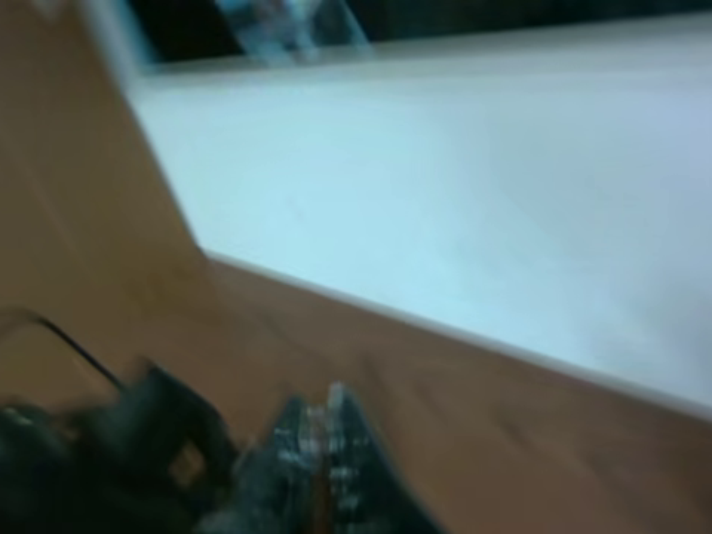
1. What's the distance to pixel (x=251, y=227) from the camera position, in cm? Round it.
87
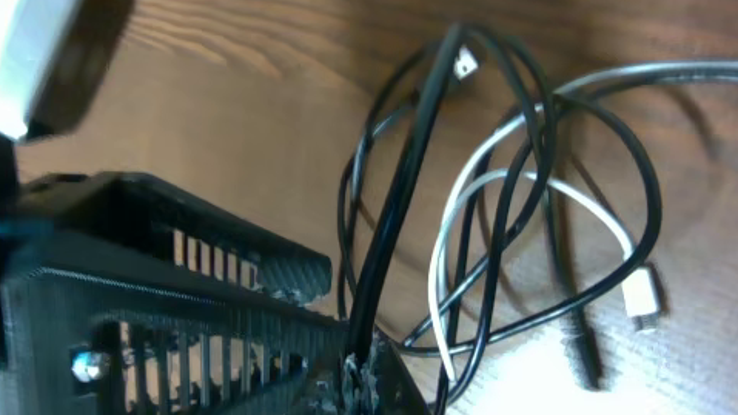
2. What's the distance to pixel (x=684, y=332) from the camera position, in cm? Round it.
20
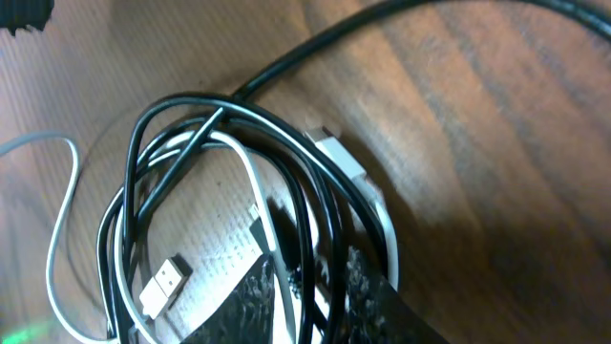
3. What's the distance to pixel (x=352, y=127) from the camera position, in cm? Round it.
10
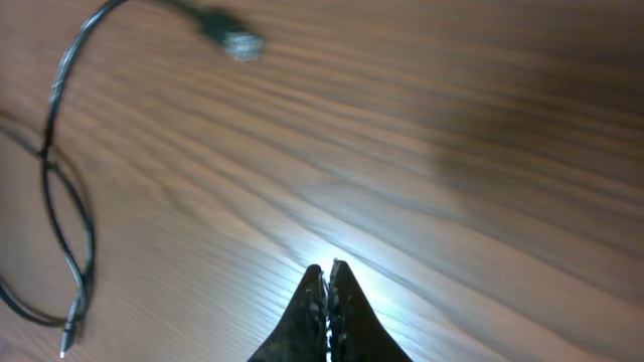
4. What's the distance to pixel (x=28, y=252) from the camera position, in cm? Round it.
28
